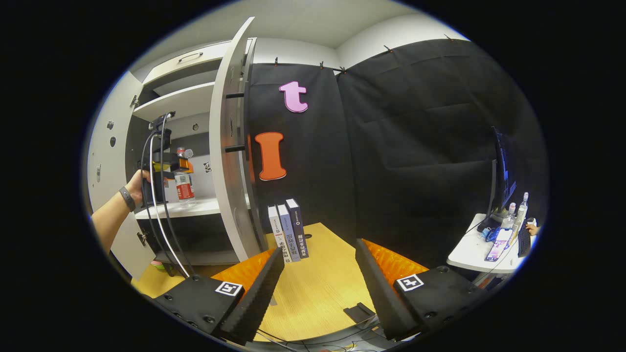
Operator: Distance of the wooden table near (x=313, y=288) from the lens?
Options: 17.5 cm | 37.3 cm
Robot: 37.3 cm
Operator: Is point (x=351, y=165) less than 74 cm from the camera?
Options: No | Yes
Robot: No
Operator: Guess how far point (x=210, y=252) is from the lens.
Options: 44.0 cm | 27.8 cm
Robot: 44.0 cm
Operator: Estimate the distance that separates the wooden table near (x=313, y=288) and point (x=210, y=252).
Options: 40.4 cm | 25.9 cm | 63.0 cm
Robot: 40.4 cm
